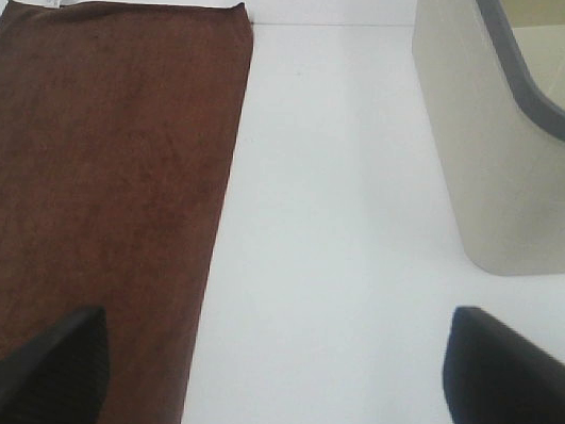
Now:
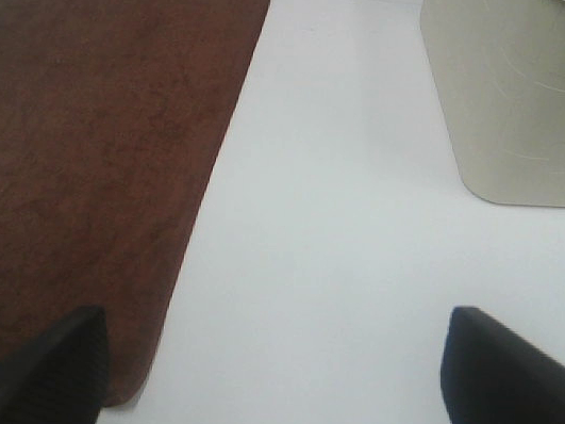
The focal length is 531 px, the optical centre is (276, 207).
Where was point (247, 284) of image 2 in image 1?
[253, 396]
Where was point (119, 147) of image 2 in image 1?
[116, 247]
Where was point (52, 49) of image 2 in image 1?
[38, 133]
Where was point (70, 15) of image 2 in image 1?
[52, 88]
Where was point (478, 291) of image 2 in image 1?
hidden
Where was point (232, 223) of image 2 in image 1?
[234, 324]
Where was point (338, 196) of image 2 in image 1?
[337, 279]
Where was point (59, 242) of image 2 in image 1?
hidden
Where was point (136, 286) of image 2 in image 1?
[147, 411]
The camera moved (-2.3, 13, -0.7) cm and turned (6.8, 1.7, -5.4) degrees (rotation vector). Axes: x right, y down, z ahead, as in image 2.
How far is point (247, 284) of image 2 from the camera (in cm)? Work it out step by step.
Same point in image 1: (253, 396)
Lens distortion: small
Without the rotation = (253, 396) rotated by (-6.8, -1.7, 5.4) degrees = (214, 467)
Disparity in y = 467 - 284 = 183 px
Pixels from centre = 467 - 207 = 260 px
Depth = (focal length * move down - pixels from centre * move ahead) / disparity = (531 * 13 - 260 * (-0.7)) / 183 = (6903 - (-182)) / 183 = 7085 / 183 = 38.7 cm
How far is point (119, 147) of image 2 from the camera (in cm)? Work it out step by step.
Same point in image 1: (116, 247)
Lens distortion: small
Without the rotation = (116, 247) rotated by (-6.8, -1.7, 5.4) degrees = (90, 295)
Disparity in y = 295 - 147 = 148 px
Pixels from centre = 295 - 207 = 88 px
Depth = (focal length * move down - pixels from centre * move ahead) / disparity = (531 * 13 - 88 * (-0.7)) / 148 = (6903 - (-61.6)) / 148 = 6964.6 / 148 = 47.1 cm
